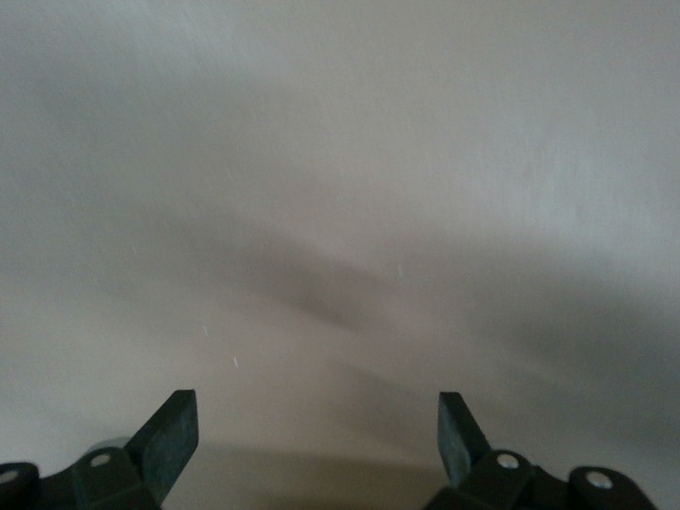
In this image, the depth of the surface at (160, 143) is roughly 209 mm.
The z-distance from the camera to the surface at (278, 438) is 254 mm.
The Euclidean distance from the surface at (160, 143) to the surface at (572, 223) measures 215 mm.
